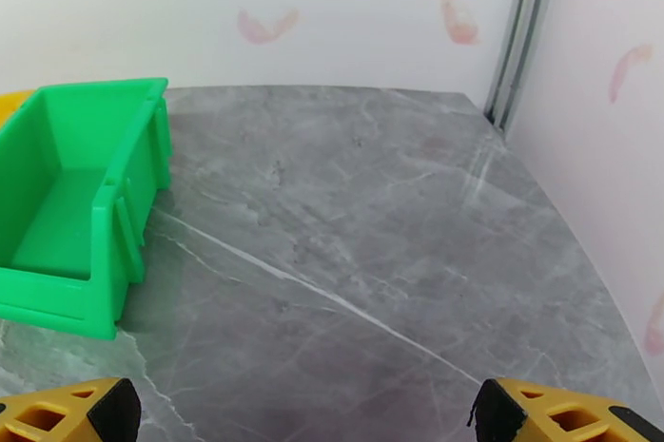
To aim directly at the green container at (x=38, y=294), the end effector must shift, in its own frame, down.
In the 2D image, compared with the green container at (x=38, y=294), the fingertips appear lower.
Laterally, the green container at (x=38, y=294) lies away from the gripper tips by 14.0cm left.
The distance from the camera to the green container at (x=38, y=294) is 16.8cm.
